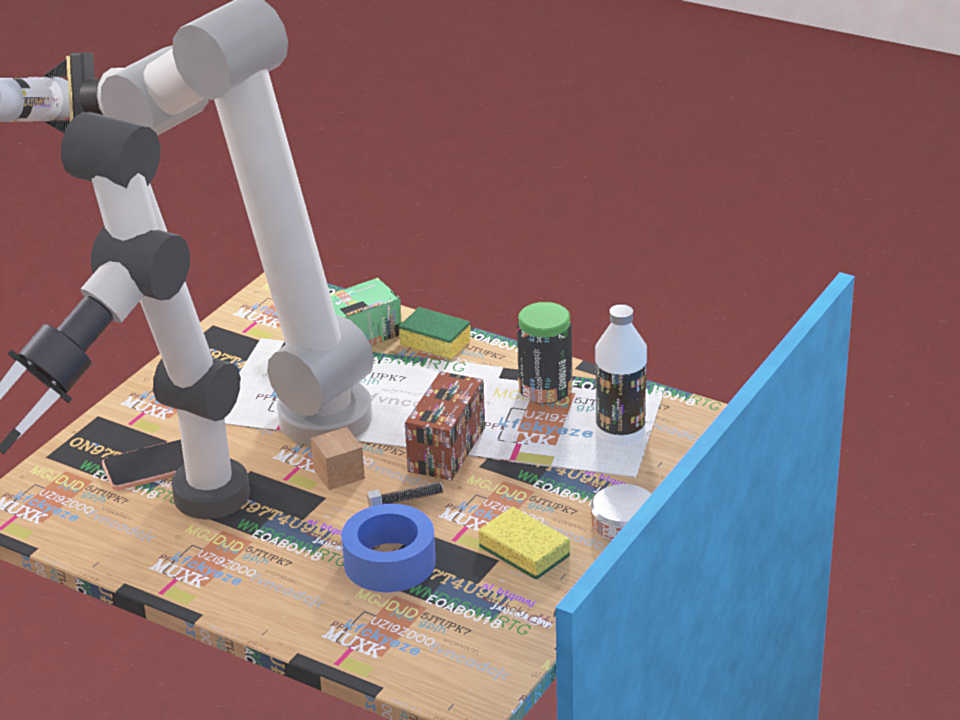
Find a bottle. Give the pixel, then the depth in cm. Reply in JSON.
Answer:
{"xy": [33, 99], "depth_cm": 281.2}

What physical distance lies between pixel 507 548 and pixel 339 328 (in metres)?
0.415

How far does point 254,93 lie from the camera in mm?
2574

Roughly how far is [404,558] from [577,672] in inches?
15.80

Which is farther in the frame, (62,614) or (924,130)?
(924,130)

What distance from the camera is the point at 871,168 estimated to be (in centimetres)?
501.8

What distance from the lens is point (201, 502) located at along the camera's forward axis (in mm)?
2635

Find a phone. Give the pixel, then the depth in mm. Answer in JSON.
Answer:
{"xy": [144, 465], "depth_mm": 2743}

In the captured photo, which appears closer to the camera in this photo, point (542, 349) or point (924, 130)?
point (542, 349)

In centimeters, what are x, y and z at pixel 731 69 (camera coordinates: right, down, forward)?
(67.5, -77.9, 549.4)

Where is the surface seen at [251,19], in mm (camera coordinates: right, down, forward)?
(-285, -424, 2553)

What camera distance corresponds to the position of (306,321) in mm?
2704

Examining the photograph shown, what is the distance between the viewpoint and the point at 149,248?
2270 millimetres

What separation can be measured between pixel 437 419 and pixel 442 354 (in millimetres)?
281

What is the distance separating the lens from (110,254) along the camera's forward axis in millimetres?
2286

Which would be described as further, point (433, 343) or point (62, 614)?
point (62, 614)

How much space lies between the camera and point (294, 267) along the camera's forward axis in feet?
8.766

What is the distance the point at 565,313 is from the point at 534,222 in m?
2.070

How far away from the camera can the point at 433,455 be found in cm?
268.9
